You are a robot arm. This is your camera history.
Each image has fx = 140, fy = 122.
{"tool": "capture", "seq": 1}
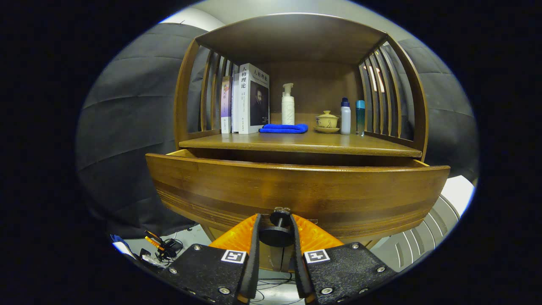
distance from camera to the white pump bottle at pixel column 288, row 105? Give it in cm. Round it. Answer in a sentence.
From the lens, the white pump bottle at pixel column 288, row 105 is about 43 cm away.

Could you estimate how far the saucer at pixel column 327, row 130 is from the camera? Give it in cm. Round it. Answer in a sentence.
The camera sees the saucer at pixel column 327, row 130 at a depth of 40 cm.

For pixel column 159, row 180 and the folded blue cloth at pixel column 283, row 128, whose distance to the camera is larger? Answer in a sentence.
Given pixel column 159, row 180 and the folded blue cloth at pixel column 283, row 128, the farther one from the lens is the folded blue cloth at pixel column 283, row 128.

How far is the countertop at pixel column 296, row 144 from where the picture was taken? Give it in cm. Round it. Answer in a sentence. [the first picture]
The countertop at pixel column 296, row 144 has a depth from the camera of 22 cm.

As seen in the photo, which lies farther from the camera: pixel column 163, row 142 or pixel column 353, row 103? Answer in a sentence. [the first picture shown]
Of pixel column 163, row 142 and pixel column 353, row 103, the one sitting further away is pixel column 163, row 142.

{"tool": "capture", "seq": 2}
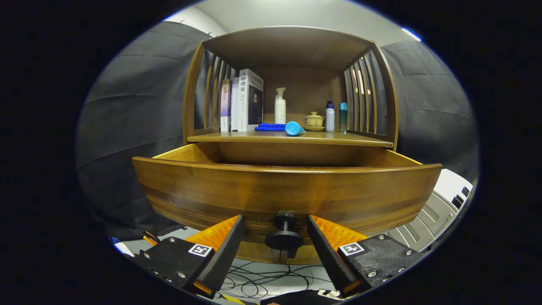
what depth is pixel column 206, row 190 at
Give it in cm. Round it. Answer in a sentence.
In camera coordinates, pixel column 206, row 190 has a depth of 15 cm.

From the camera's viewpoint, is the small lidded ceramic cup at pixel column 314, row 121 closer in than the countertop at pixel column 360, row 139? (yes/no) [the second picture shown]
No

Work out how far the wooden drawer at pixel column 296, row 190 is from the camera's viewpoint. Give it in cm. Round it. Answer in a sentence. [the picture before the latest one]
The scene depth at the wooden drawer at pixel column 296, row 190 is 12 cm.

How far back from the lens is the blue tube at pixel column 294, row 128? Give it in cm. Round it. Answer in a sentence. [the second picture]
From the look of it, the blue tube at pixel column 294, row 128 is 28 cm from the camera.

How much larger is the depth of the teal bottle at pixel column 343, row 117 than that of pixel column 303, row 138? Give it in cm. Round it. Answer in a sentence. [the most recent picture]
The depth of the teal bottle at pixel column 343, row 117 exceeds that of pixel column 303, row 138 by 21 cm.

